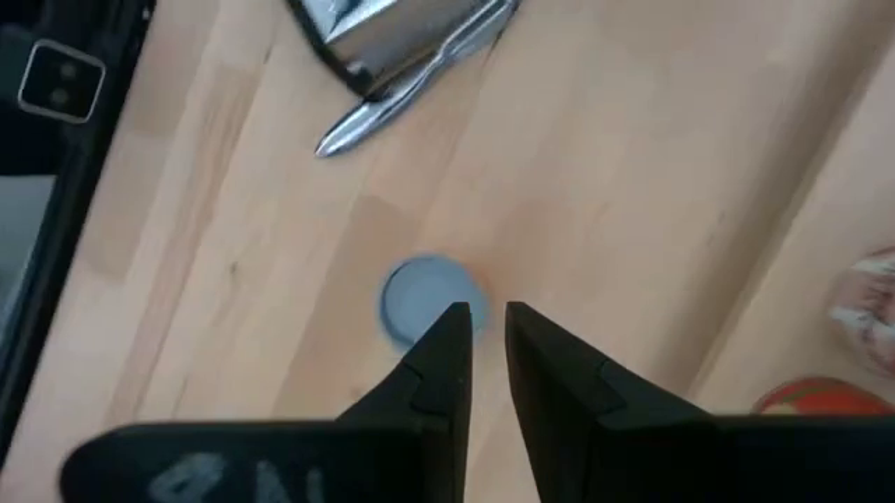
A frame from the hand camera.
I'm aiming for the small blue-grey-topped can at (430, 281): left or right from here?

Left.

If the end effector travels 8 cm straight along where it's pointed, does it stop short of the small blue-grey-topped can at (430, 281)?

Yes.

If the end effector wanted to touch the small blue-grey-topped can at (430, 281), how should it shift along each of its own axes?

2.1 cm to the left, 5.4 cm down and 14.7 cm forward.

